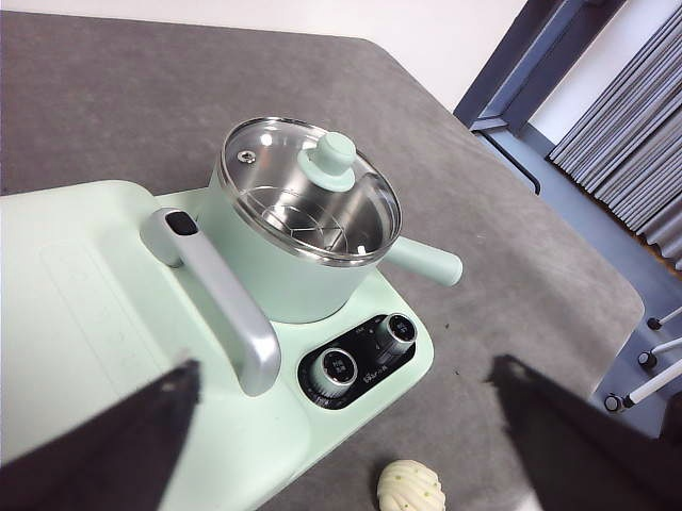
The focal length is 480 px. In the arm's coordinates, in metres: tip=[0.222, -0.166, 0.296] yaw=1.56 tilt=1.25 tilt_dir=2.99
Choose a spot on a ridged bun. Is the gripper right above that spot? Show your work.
Ridged bun: pixel (410, 489)
Going straight down, the gripper lands: below the picture
Gap right in the picture ≈ 0.153 m
Gap up in the picture ≈ 0.097 m
Picture right, in the arm's axes = (cos(yaw), sin(yaw)) = (cos(1.56), sin(1.56)) = (0.011, 1.000)
Picture up, in the arm's axes = (-sin(yaw), cos(yaw)) = (-1.000, 0.011)
Move = gap right × picture right + gap up × picture up = 0.153 × (0.011, 1.000) + 0.097 × (-1.000, 0.011) = (-0.095, 0.154) m
Goal = tip + move = (0.222, -0.166) + (-0.095, 0.154) = (0.127, -0.012) m
Length of the move = √((-0.095)² + 0.154²) = 0.181 m
Lined up (within 0.02 m)? 0.181 ≥ 0.02, so no
